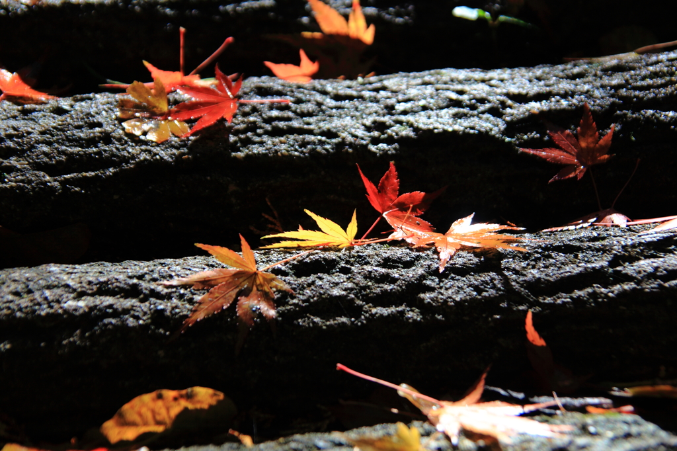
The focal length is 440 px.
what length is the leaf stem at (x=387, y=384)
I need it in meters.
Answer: 0.046
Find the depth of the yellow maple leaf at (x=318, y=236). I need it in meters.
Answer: 0.205
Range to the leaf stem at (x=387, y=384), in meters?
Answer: 0.182
